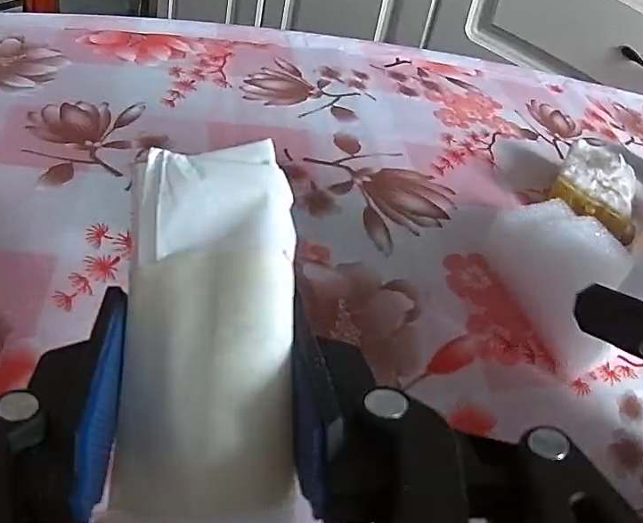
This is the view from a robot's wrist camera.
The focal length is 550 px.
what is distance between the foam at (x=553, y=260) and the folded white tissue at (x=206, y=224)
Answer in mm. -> 178 mm
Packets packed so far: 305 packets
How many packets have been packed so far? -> 305 packets
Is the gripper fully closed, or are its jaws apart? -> jaws apart, around an item
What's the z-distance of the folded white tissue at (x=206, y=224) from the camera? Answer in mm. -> 114 mm
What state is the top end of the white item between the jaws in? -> Its top end is folded over and creased.
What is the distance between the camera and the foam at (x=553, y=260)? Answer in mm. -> 235 mm
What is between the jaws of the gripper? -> a white, folded paper-like packet
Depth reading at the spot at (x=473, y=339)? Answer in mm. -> 226 mm
